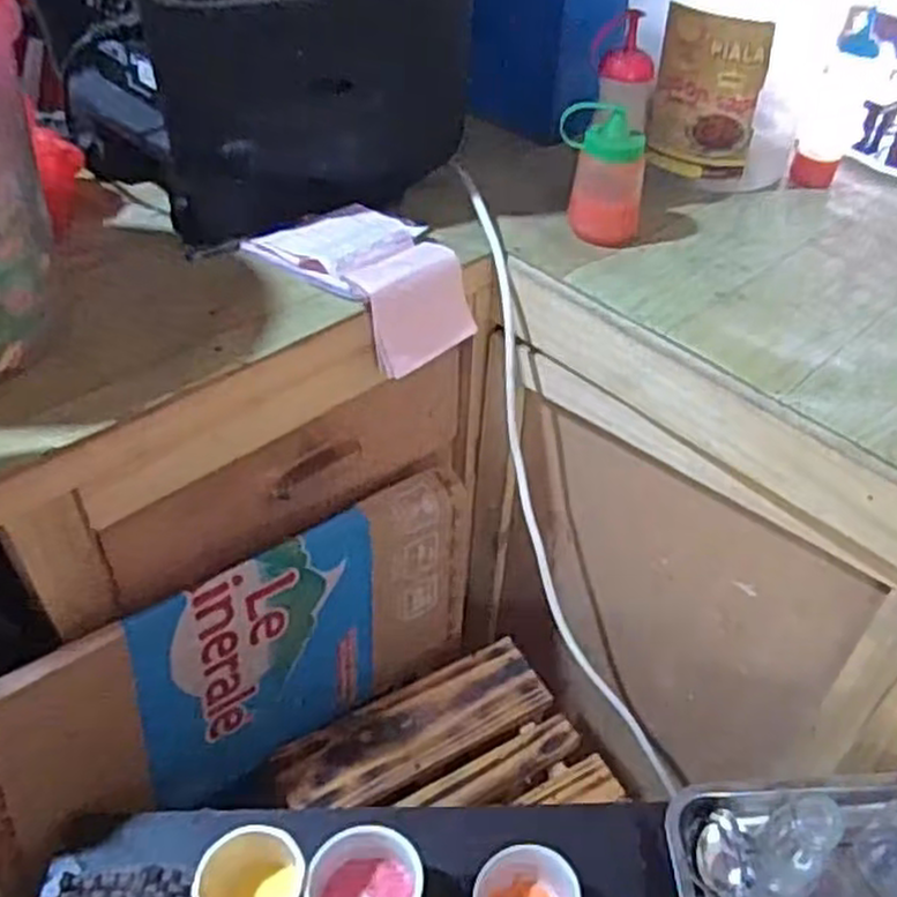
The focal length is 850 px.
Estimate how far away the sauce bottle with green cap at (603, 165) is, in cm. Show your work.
Edge pixels: (601, 101), (601, 247)
Real span ≈ 14.7 cm
Span in pixels = 247 - 101 = 146 px
Distance from the camera = focal length · real span / span in pixels = 850 · 14.7 / 146 = 85.6 cm
